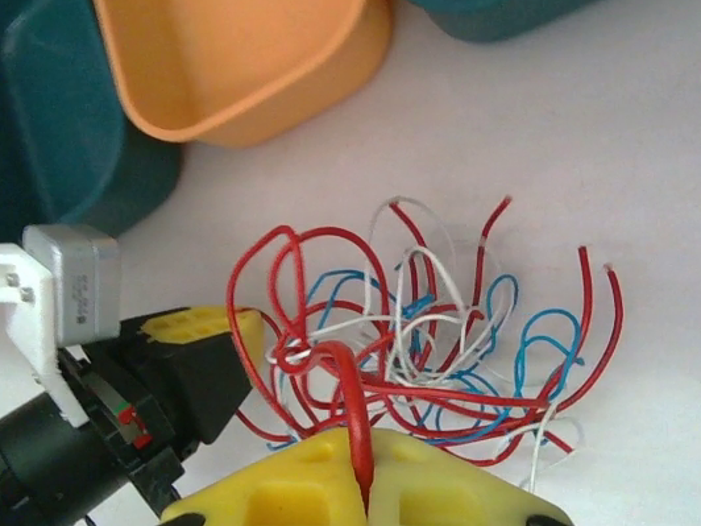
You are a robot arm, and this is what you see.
Q: Range to pixel 290,488? I need it in cm.
A: approximately 7.2 cm
Q: closer to camera: pixel 422,240 or pixel 637,189?
A: pixel 637,189
Q: What's the depth to pixel 625,352? I need it in cm.
A: approximately 24.6 cm
Q: Checking: how far is pixel 48,210 from my camera right now? I need it in cm.
A: approximately 41.2 cm
Q: Does pixel 32,274 appear deeper in the image than pixel 529,406? Return a boolean.
A: false
